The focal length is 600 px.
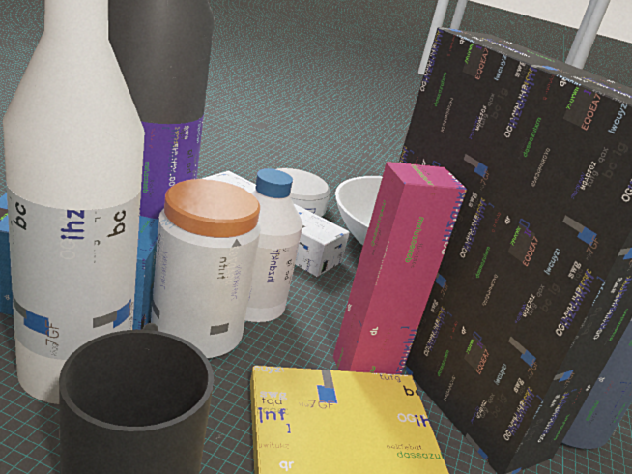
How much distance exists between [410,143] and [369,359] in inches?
6.94

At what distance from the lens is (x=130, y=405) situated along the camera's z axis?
38.6cm

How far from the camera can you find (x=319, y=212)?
28.68 inches

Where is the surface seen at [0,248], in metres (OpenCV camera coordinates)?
(-0.234, 0.008, 0.449)

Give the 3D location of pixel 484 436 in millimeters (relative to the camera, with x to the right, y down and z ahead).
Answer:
(125, 148, 437)

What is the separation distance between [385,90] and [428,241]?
1.05 m

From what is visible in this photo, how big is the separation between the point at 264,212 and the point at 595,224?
25.2 cm

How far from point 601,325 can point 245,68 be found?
109.2 centimetres

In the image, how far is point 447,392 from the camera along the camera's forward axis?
0.47m

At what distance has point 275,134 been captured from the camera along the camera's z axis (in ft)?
3.22

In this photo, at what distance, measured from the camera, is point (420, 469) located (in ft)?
1.30

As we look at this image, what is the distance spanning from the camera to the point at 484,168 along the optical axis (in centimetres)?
42.0

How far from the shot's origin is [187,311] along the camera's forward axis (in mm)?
445

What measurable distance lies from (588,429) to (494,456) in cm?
8.4

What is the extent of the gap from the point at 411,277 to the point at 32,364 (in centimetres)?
26.6

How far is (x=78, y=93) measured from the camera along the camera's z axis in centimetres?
32.2

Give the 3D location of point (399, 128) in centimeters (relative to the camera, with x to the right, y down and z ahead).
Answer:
(16.2, -21.0, 116.3)

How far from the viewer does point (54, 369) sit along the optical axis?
0.39 meters
